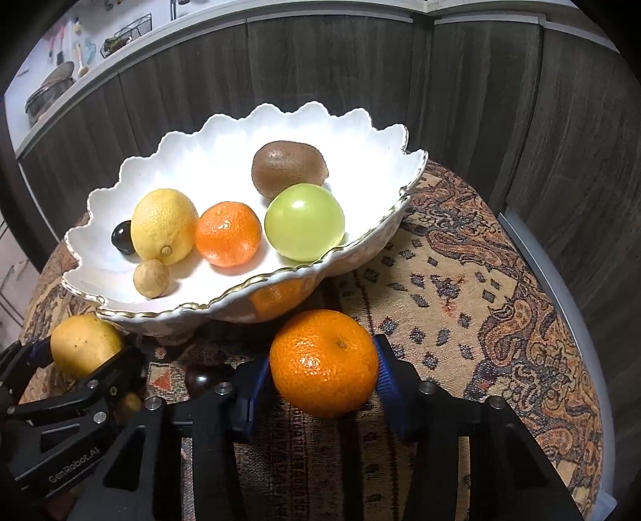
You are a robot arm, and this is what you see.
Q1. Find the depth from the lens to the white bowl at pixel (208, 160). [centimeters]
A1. The camera is 25 cm from the white bowl at pixel (208, 160).

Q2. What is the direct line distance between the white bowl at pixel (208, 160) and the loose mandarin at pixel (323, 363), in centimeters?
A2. Roughly 27 cm.

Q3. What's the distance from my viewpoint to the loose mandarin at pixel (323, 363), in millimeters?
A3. Estimated at 85 mm.

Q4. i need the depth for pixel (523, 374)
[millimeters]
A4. About 103 mm from the camera.

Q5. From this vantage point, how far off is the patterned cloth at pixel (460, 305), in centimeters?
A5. The depth is 14 cm.

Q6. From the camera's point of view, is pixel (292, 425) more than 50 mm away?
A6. yes

